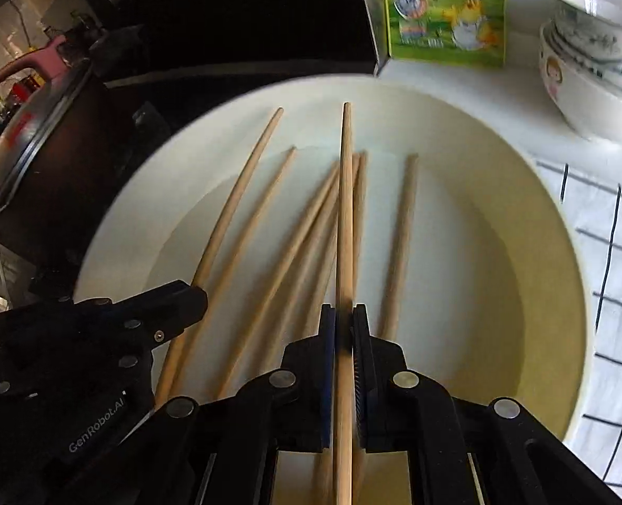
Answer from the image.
How far does pixel (x=317, y=212) lie from the point of view of this shot? A rough figure will do. Answer in a sentence. Answer: It's 21 cm away.
How far does the camera sit from pixel (x=80, y=202)? A rough figure will do. Tell me briefly. Answer: Approximately 22 cm.
Which is nearer to the camera, would you say: pixel (x=431, y=1) or pixel (x=440, y=175)? Answer in a sentence. Answer: Pretty sure it's pixel (x=440, y=175).
What is the distance between the camera and pixel (x=172, y=220)? A rough figure will do. Answer in a sentence. Answer: Pixel (x=172, y=220) sits about 24 cm away.
Estimate the distance that separates pixel (x=172, y=220) and pixel (x=284, y=203). A rough figure will do. Answer in a sentence. Answer: They're about 10 cm apart.
What's the distance from my viewpoint to pixel (x=284, y=203)? A rough figure will do. Answer in a sentence. Answer: It's roughly 22 cm from the lens.
